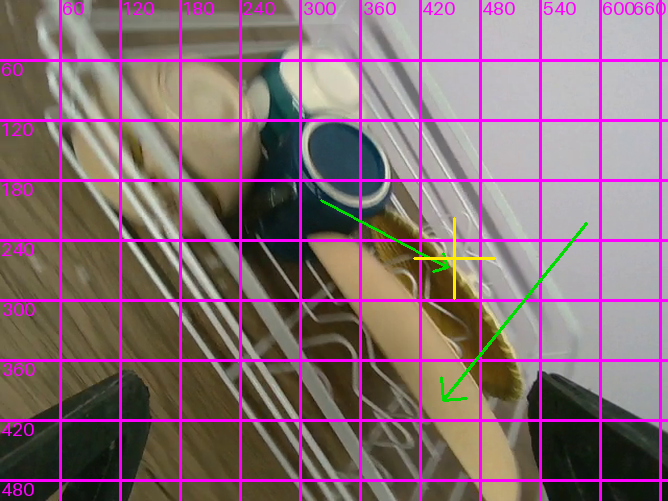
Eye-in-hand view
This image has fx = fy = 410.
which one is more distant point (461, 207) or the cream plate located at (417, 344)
point (461, 207)
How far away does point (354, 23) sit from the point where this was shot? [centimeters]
about 44.9cm
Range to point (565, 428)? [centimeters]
about 8.0cm
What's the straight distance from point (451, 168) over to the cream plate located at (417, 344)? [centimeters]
about 33.5cm
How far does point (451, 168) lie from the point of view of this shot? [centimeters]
about 46.7cm
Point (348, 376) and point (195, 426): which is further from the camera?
point (348, 376)
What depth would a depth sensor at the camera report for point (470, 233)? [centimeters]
about 48.7cm
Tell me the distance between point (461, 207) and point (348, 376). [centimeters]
about 25.1cm
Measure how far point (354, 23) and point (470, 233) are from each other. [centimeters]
about 27.4cm
